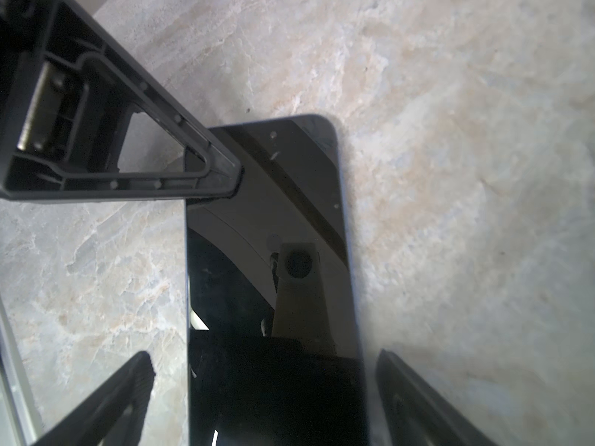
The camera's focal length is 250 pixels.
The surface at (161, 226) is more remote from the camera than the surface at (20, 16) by 8 cm.
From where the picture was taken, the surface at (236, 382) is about 11 cm away.
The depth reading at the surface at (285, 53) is 14 cm.
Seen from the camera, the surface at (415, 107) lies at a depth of 12 cm.
